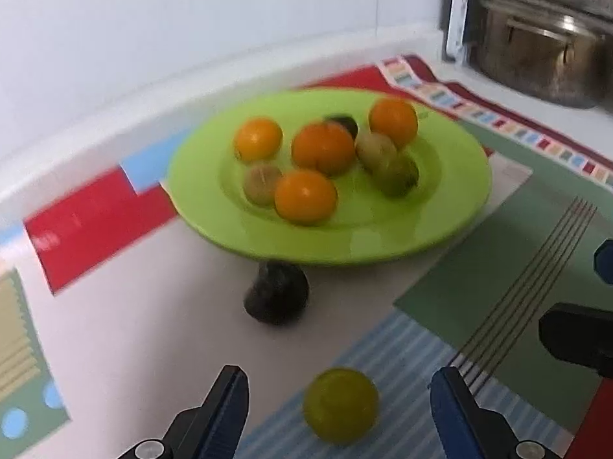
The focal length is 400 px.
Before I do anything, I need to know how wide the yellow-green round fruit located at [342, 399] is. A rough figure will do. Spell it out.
three centimetres
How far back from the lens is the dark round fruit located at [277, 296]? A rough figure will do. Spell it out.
seventeen centimetres
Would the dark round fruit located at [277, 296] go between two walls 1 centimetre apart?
no
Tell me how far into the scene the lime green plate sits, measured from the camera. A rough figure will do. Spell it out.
twenty-two centimetres
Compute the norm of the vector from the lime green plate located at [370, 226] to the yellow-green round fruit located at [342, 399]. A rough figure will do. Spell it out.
eleven centimetres
